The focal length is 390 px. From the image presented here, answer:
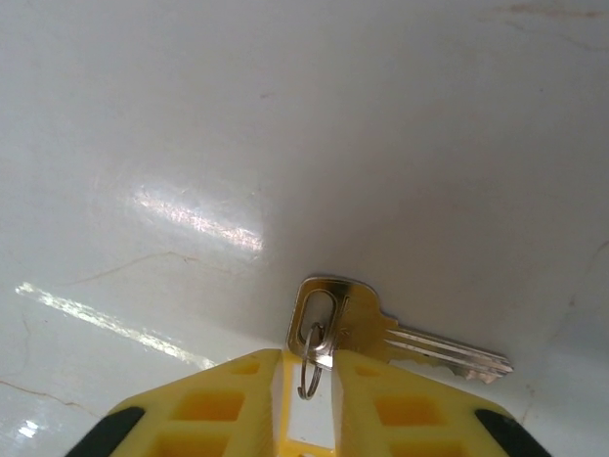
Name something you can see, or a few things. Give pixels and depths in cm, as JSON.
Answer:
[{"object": "silver key", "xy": [402, 336], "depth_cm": 9.3}]

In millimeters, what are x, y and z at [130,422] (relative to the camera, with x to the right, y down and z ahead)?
(-28, 31, 60)

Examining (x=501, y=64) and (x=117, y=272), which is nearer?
(x=501, y=64)

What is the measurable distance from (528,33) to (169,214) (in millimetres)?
84

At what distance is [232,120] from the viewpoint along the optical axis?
0.275 feet

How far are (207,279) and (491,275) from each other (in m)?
0.068

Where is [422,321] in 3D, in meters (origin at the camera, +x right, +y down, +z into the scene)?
(0.028, 0.022, 0.092)

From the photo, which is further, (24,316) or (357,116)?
(24,316)

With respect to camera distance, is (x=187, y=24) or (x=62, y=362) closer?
(x=187, y=24)

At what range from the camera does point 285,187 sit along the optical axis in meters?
0.087

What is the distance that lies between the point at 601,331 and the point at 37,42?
142mm

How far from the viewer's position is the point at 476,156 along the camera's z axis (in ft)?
0.250

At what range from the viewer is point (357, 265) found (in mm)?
90

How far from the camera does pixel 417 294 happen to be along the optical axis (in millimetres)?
89

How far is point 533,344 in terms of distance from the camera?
88 millimetres

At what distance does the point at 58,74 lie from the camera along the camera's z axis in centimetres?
8.9

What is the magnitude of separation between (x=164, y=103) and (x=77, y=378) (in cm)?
9.8

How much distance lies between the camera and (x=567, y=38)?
0.066m
